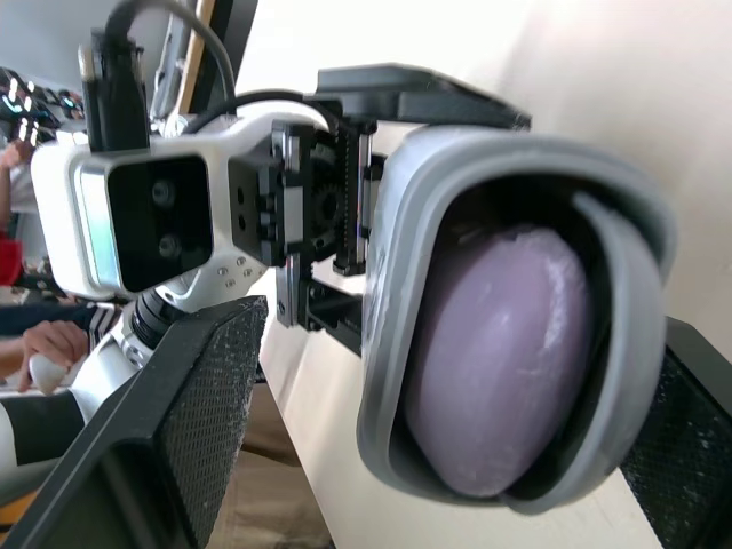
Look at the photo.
The camera sees the purple soap bar at (503, 356) at a depth of 58 mm.
Of the spot at pixel (519, 45) and the spot at pixel (396, 240), the one in front from the camera's view is the spot at pixel (396, 240).
Of the two, the spot at pixel (162, 301) and the spot at pixel (375, 368), the one nearest the camera is the spot at pixel (375, 368).
Of the spot at pixel (375, 469) and the spot at pixel (317, 469), the camera is closer to the spot at pixel (375, 469).
The estimated depth of the spot at pixel (279, 257) from the camera is 161 mm.
The vector from the purple soap bar at (503, 356) to the spot at pixel (396, 240) has a length of 22 mm.
Measured point to point, the spot at pixel (279, 257) and the spot at pixel (317, 469) are 189 mm apart.
